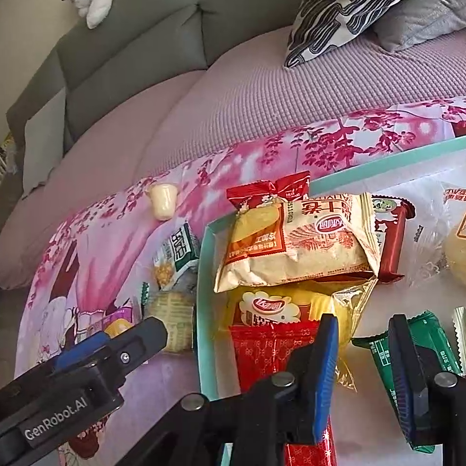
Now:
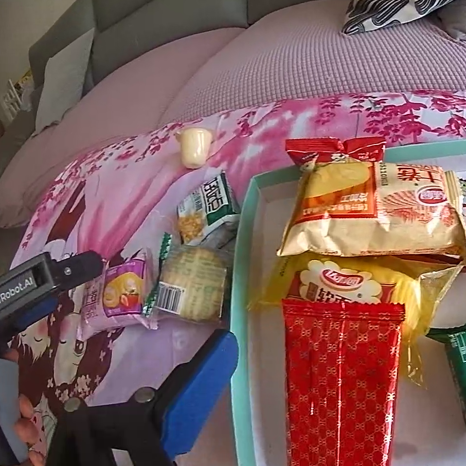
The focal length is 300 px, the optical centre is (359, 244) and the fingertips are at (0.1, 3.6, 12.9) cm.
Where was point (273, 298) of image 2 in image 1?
[226, 326]
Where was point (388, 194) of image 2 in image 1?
[292, 229]
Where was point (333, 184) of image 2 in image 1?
[251, 227]
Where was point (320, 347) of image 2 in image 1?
[259, 362]
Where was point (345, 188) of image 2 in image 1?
[259, 229]
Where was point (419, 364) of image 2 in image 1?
[347, 370]
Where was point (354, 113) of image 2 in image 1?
[294, 148]
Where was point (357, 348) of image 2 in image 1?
[287, 361]
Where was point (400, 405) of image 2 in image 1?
[337, 408]
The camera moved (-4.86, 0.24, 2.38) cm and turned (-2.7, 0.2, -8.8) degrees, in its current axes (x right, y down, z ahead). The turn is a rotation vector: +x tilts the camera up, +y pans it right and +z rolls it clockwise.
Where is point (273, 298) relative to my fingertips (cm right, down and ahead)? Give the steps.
Match in image 1: (226, 326)
Lens distortion: too large to triangulate
Depth ≈ 15.3 cm
Right of the camera ≈ -4.6 cm
Down from the camera ≈ 2.9 cm
Offset = (right, down, depth) − fingertips = (-4.6, 2.9, 15.3) − (0.1, 3.6, 12.9) = (-4.7, -0.7, 2.4) cm
If I closed now, would that point be between the fingertips? no
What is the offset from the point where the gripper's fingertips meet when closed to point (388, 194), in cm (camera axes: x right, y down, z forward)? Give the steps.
Match in image 1: (292, 229)
Lens distortion: small
Corrected for the turn = (292, 229) rotated by (2.7, -0.2, 8.8) degrees = (295, 205)
Disparity in x = 295 − 388 = -93 px
Pixels from centre = 295 − 359 = -64 px
Depth = (focal length × move right − pixels from centre × move ahead) / disparity = (300 × (-4.86) − (-64) × 2.38) / (-93) = (-1458 − (-152.32)) / (-93) = -1305.68 / (-93) = 14.0 cm
Right of the camera = (x − centre x) × depth / focal length = (388 − 359) × 14.0 / 300 = 1.4 cm
Down from the camera = (y − centre y) × depth / focal length = (194 − 244) × 14.0 / 300 = -2.3 cm
Offset = (right, down, depth) − fingertips = (1.4, -2.3, 14.0) − (0.1, 3.6, 12.9) = (1.3, -5.9, 1.1) cm
If I closed now, would that point be between the fingertips? no
